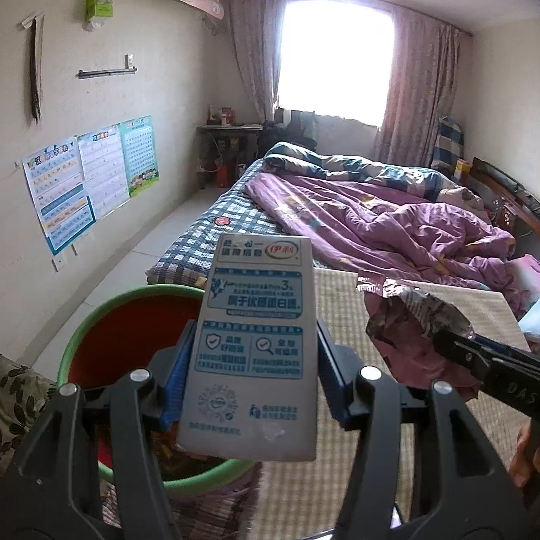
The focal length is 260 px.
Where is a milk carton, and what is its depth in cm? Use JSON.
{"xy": [253, 345], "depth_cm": 9.9}
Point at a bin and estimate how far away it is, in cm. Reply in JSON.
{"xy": [120, 328], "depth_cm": 28.8}
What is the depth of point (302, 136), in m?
2.517
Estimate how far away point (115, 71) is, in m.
1.119
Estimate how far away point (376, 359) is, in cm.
29.8
